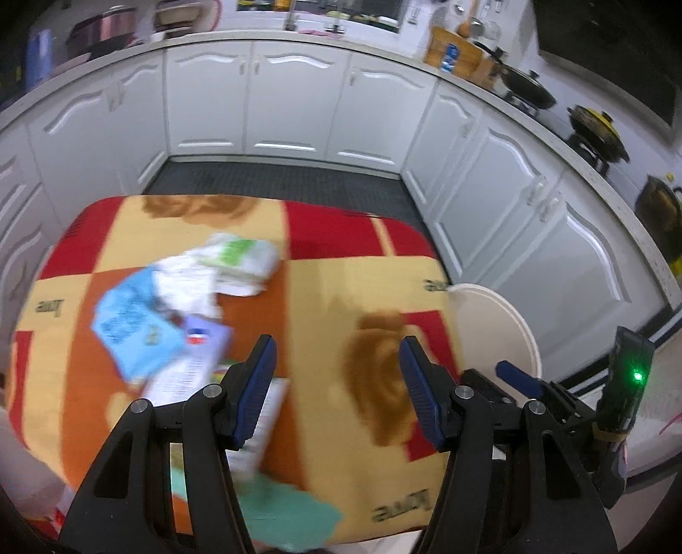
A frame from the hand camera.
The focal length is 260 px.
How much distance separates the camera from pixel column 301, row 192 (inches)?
49.0 in

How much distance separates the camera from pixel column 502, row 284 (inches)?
29.0 in

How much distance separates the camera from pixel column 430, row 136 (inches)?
44.8 in

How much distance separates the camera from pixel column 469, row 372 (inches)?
7.3 in

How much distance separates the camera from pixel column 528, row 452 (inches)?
1.8 in

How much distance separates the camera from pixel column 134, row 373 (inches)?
6.2 in

